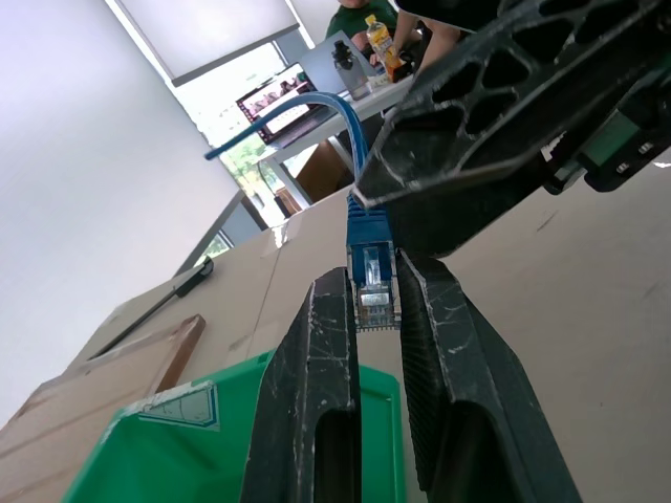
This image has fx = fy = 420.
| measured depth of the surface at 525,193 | 120mm |
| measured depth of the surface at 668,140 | 88mm |
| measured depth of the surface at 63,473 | 365mm |
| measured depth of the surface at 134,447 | 246mm |
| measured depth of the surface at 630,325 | 203mm |
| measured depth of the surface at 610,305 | 218mm |
